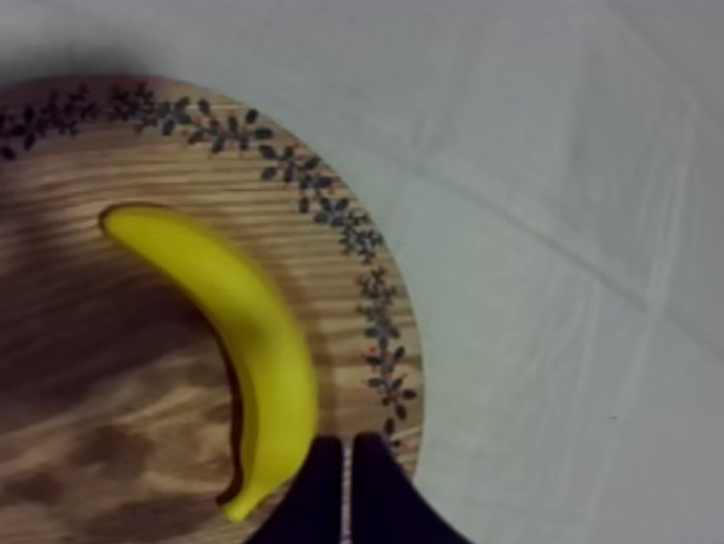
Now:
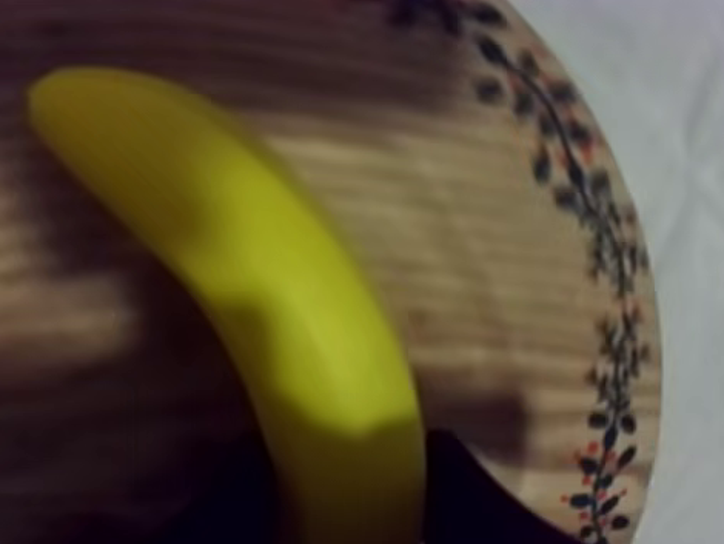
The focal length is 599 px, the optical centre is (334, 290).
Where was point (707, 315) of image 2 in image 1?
[456, 250]
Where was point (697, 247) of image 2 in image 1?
[435, 210]
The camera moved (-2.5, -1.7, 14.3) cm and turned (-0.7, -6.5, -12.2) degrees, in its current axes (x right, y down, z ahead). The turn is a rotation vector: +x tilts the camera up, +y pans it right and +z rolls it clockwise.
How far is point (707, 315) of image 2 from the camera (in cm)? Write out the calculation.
Same point in image 1: (456, 250)
Lens distortion: too large to triangulate
Depth ~ 18.8 cm
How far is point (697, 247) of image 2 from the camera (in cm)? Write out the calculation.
Same point in image 1: (435, 210)
Lens distortion: too large to triangulate
Depth ~ 18.3 cm
